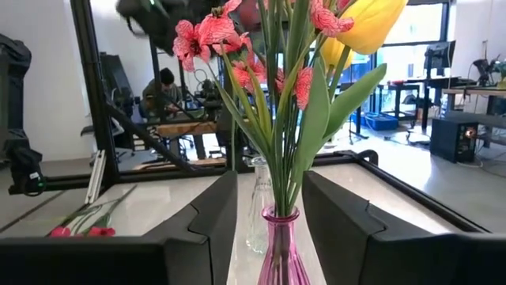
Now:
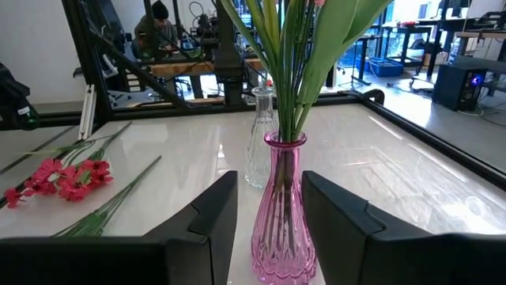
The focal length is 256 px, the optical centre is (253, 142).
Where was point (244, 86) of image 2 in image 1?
[245, 148]
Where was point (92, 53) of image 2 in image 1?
[105, 121]
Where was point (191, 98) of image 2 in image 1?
[194, 158]
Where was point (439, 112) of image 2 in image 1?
[439, 164]
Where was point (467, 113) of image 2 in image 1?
[467, 165]
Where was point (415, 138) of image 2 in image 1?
[409, 198]
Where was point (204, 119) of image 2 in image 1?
[207, 181]
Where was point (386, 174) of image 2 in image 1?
hidden
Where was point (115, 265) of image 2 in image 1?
on the gripper
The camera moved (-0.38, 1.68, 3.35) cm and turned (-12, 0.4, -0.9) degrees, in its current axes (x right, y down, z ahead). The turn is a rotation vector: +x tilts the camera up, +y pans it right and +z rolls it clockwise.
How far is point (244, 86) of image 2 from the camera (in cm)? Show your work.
In image 1: (245, 148)
Lens distortion: small
Without the rotation = (245, 148) rotated by (12, -0.4, 0.9) degrees = (243, 94)
Parallax in y = 94 - 86 = 8 px, too small to triangulate
Depth by eye ≈ 73.4 cm
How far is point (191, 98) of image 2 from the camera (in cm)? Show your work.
In image 1: (194, 158)
Lens distortion: small
Without the rotation = (194, 158) rotated by (12, -0.4, 0.9) degrees = (192, 103)
Parallax in y = 103 - 98 = 5 px, too small to triangulate
Depth by eye ≈ 74.4 cm
